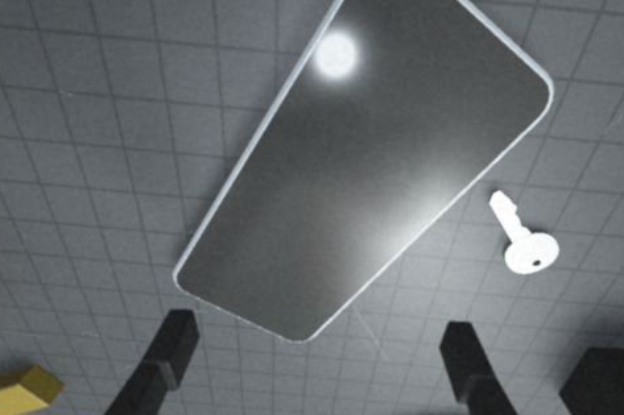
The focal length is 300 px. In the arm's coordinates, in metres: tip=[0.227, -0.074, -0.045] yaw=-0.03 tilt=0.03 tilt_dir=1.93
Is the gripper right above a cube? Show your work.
Cube: pixel (616, 394)
Spot straight below the gripper: (323, 260)
Offset right in the picture ≈ 0.138 m
Offset up in the picture ≈ -0.061 m
Picture right, in the arm's axes = (cos(yaw), sin(yaw)) = (cos(-0.03), sin(-0.03)) = (1.000, -0.030)
Picture up, in the arm's axes = (-sin(yaw), cos(yaw)) = (0.030, 1.000)
Move = offset right * picture right + offset up * picture up = 0.138 * (1.000, -0.030) + (-0.061) * (0.030, 1.000) = (0.136, -0.065) m
Goal = tip + move = (0.227, -0.074) + (0.136, -0.065) = (0.363, -0.139) m
Length of the move = sqrt(0.136^2 + (-0.065)^2) = 0.151 m
Lined up (within 0.02 m)? 0.151 >= 0.02, so no
